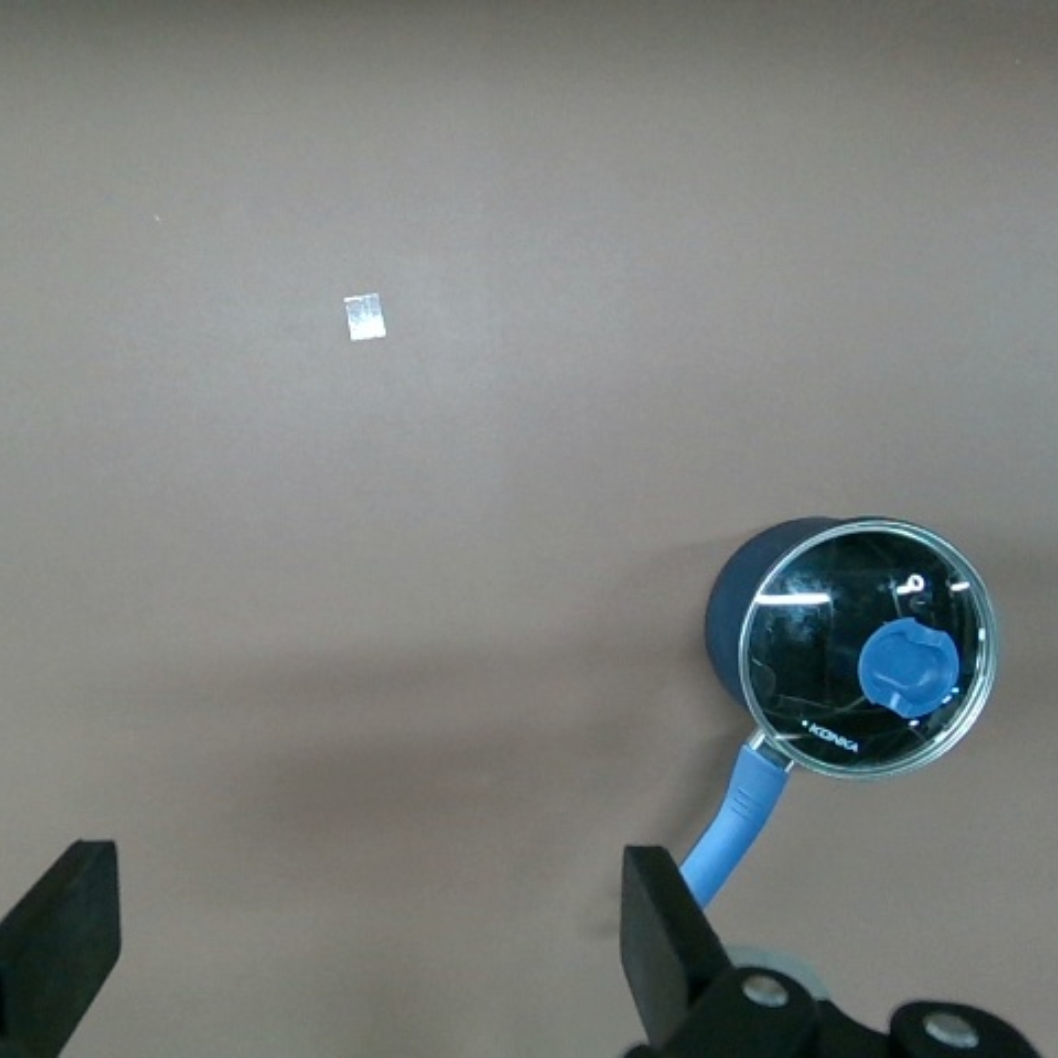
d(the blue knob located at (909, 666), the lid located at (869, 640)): 0.032 m
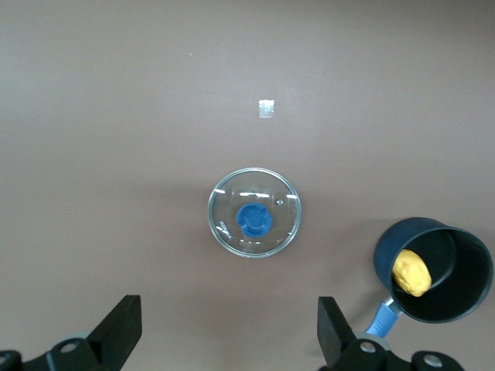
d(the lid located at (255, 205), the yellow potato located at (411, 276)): 0.302 m
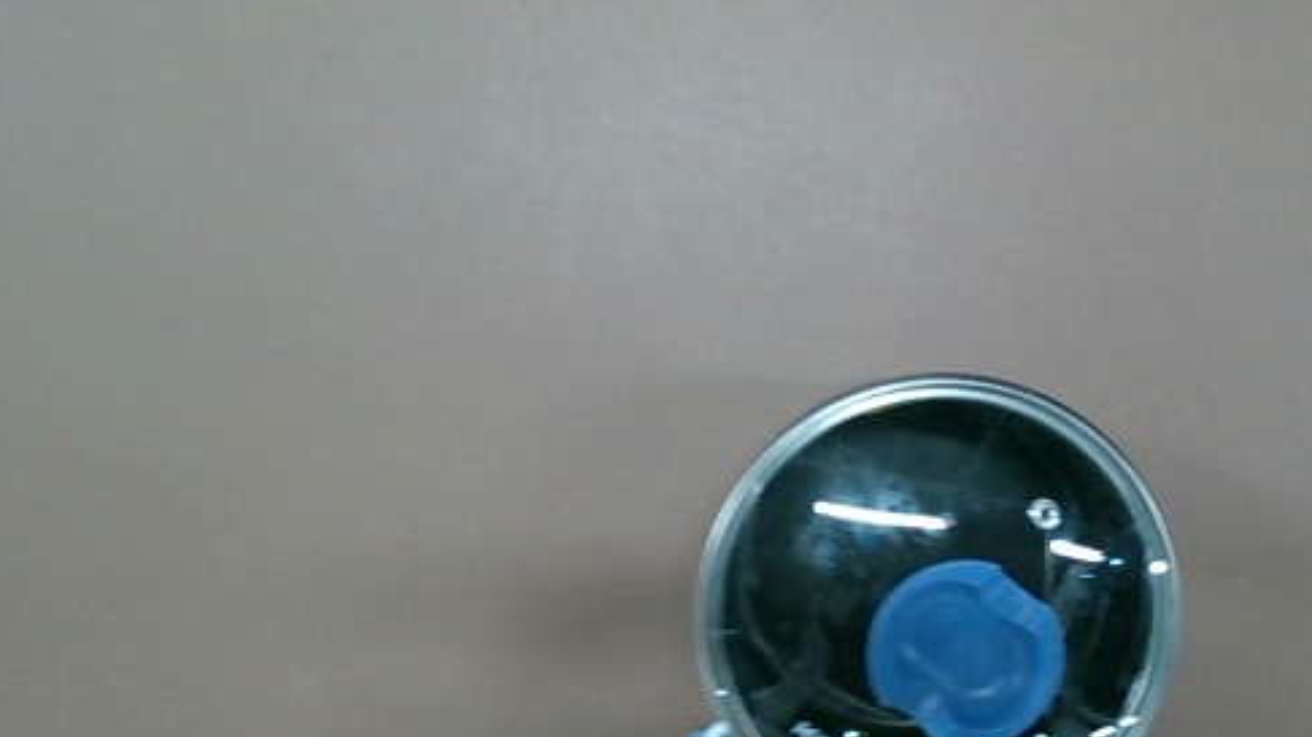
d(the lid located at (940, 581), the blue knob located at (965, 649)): 0.025 m
